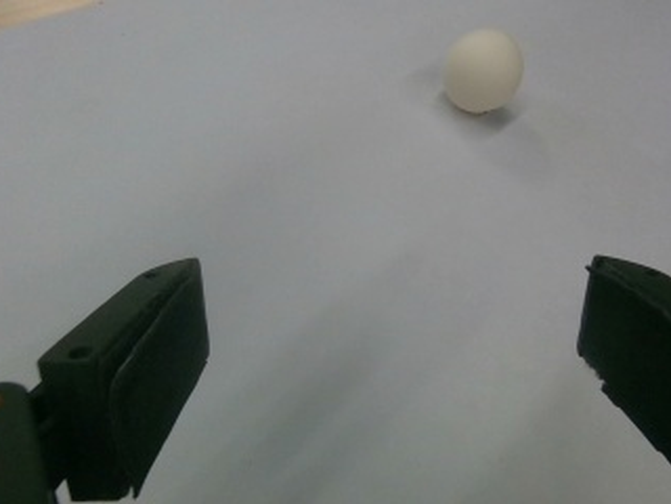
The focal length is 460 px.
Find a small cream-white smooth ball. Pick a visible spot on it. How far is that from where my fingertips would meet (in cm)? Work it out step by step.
Where the fingertips would meet: at (387, 282), depth ≈ 11.4 cm
Small cream-white smooth ball: at (485, 61), depth ≈ 21.5 cm
Forward = object depth - fingertip depth = 21.5 - 11.4 = 10.1 cm
Right of the fingertips ≈ 5.5 cm
Down from the fingertips ≈ -9.8 cm
Distance = sqrt(forward^2 + right^2 + down^2) = sqrt(10.1^2 + 5.5^2 + (-9.8)^2) = 15.1 cm
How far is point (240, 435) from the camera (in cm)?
14.6
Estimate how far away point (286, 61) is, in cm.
25.4
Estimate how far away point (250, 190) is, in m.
0.20
